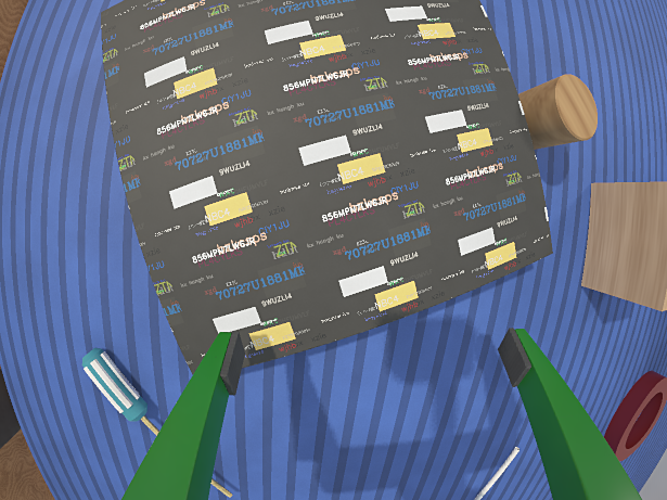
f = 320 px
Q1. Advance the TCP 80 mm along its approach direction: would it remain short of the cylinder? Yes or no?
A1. no

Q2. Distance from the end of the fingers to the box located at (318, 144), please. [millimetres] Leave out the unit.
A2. 77

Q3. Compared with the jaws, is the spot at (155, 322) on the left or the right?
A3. left

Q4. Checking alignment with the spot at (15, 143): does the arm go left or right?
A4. left

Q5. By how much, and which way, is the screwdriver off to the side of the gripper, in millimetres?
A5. left: 133

